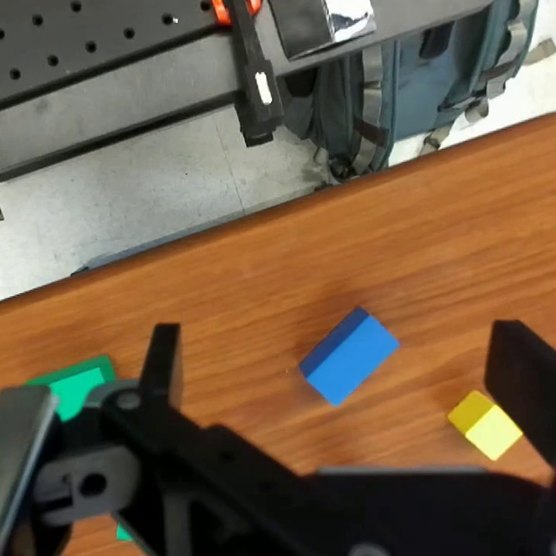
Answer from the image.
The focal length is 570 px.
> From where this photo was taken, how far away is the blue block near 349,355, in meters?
The depth is 0.364 m.
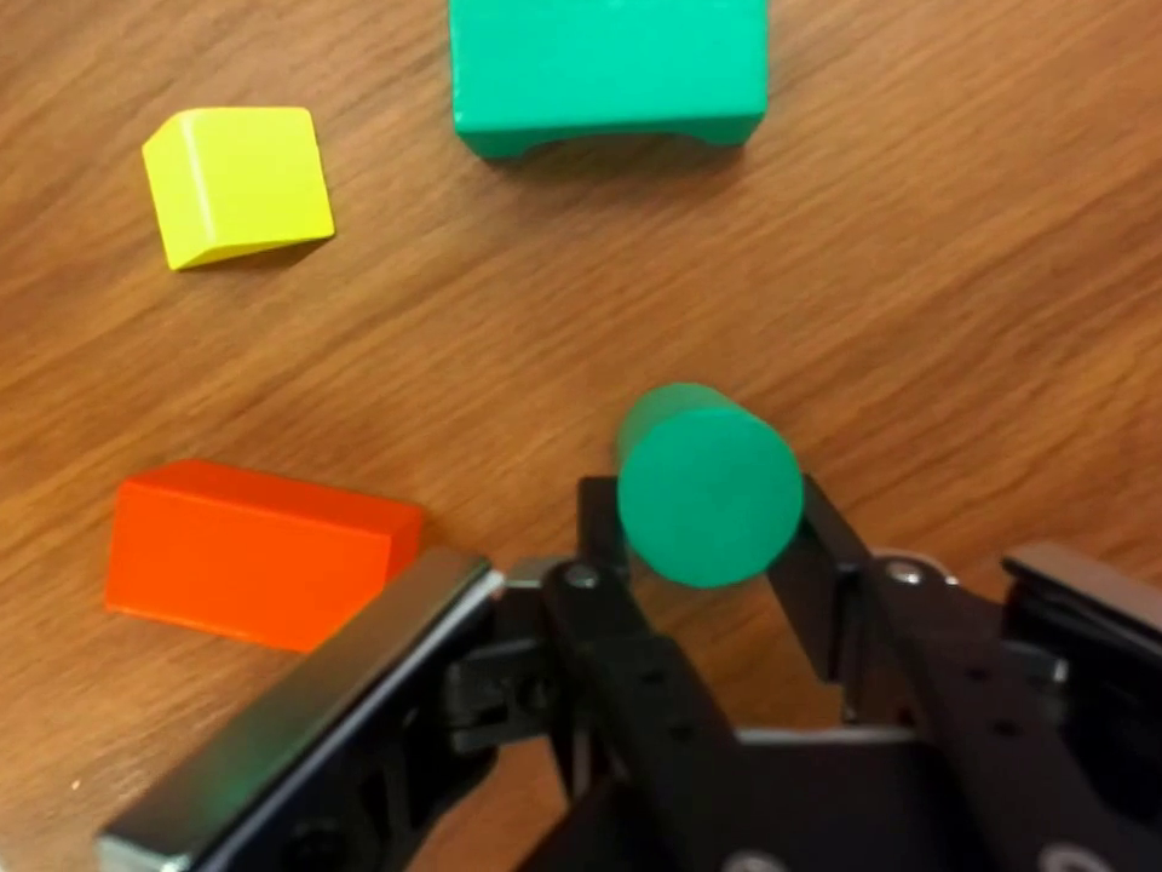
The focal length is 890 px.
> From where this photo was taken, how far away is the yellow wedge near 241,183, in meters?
The depth is 0.189 m.
